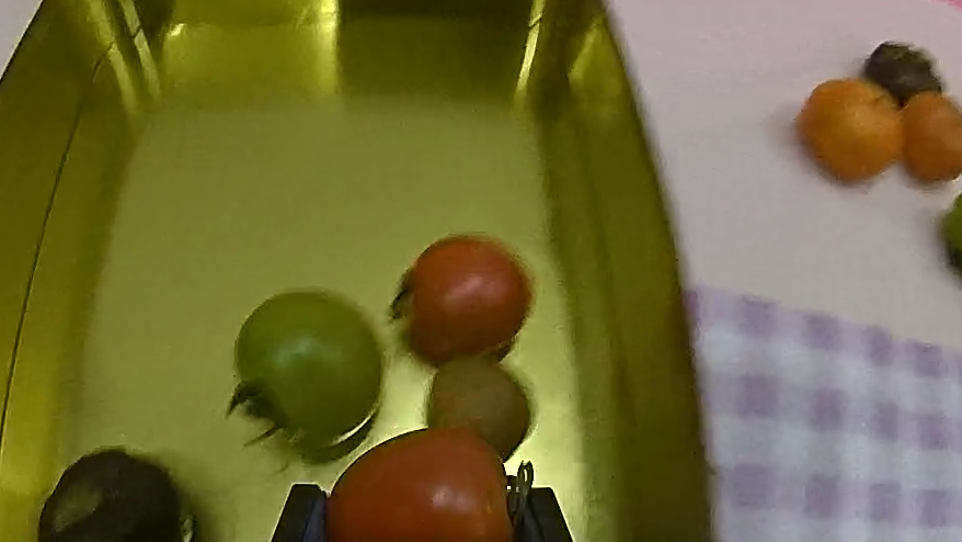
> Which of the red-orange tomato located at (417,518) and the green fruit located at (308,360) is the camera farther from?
the green fruit
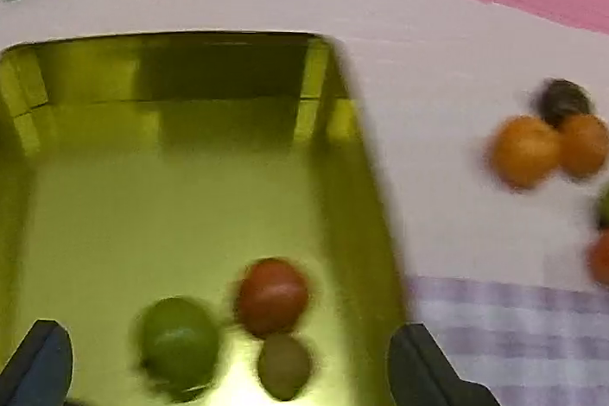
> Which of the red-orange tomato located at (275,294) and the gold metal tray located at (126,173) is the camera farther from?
the gold metal tray
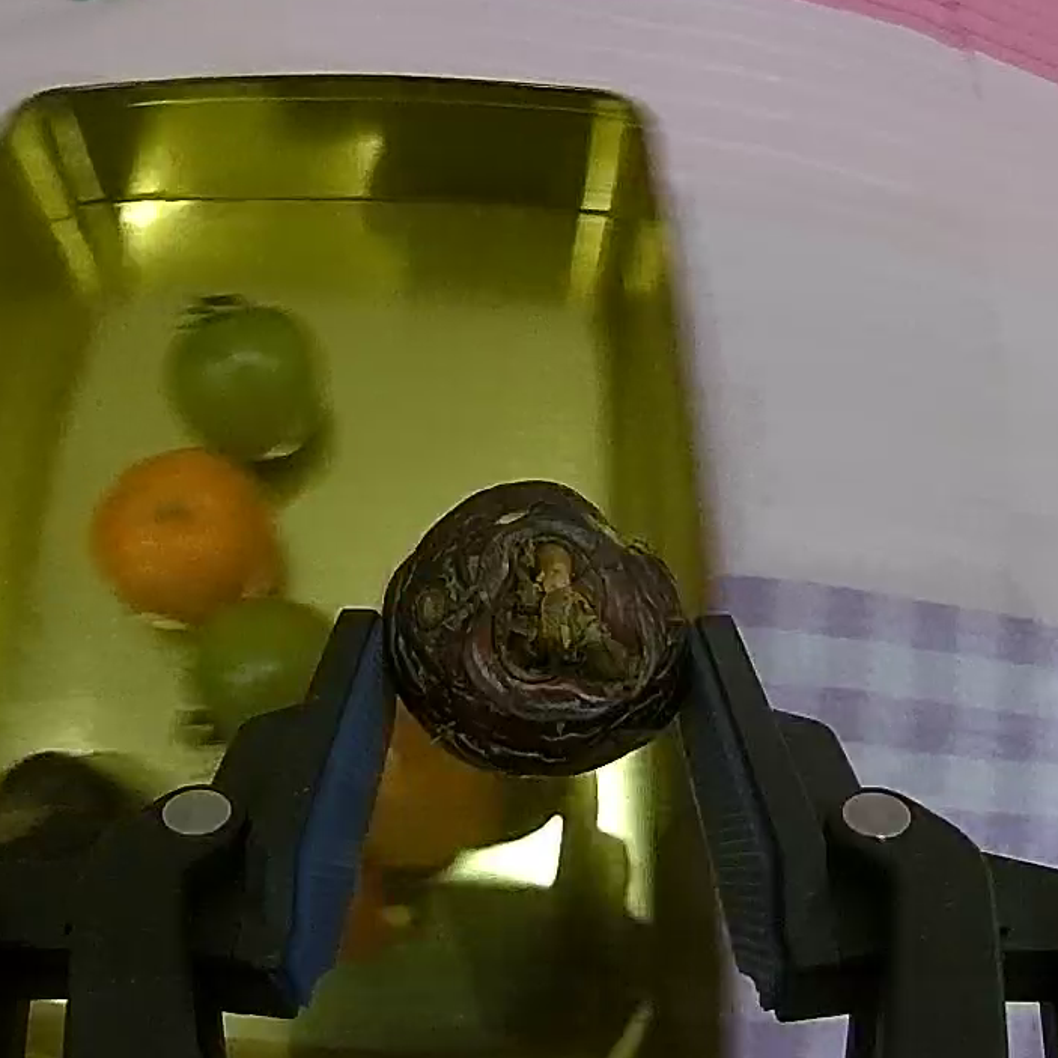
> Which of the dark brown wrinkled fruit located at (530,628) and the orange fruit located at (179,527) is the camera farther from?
the orange fruit
